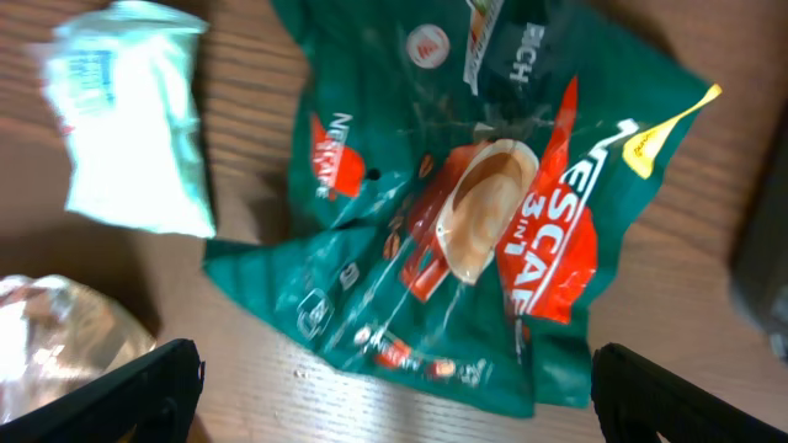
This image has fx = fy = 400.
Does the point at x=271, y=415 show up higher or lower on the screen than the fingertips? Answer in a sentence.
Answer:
The point at x=271, y=415 is lower in the image.
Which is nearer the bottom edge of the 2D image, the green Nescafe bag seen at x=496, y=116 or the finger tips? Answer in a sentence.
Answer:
The finger tips are nearer the bottom of the 2D image than the green Nescafe bag seen at x=496, y=116.
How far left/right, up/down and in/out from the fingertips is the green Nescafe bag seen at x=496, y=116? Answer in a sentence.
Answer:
In gripper coordinates, the offset from the fingertips to the green Nescafe bag seen at x=496, y=116 is 3.8 cm right, 4.2 cm up and 8.1 cm forward.
